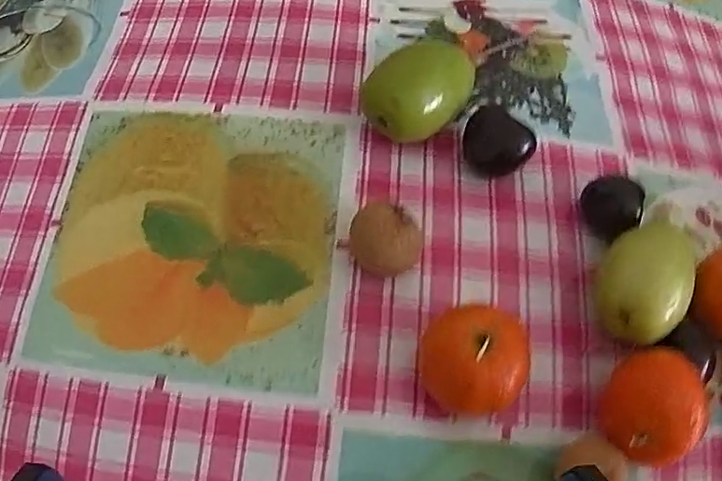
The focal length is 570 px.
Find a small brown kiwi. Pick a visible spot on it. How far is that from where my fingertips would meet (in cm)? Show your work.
Where the fingertips would meet: pixel (305, 455), depth ≈ 13.1 cm
Small brown kiwi: pixel (384, 239), depth ≈ 19.3 cm
Ahead = object depth - fingertip depth = 19.3 - 13.1 = 6.2 cm
Right of the fingertips ≈ 2.7 cm
Down from the fingertips ≈ -5.7 cm
Total distance = √(ahead² + right² + down²) = √(6.2² + 2.7² + (-5.7)²) = 8.8 cm
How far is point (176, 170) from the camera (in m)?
0.228
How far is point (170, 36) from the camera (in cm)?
25.6
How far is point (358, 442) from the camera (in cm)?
19.1
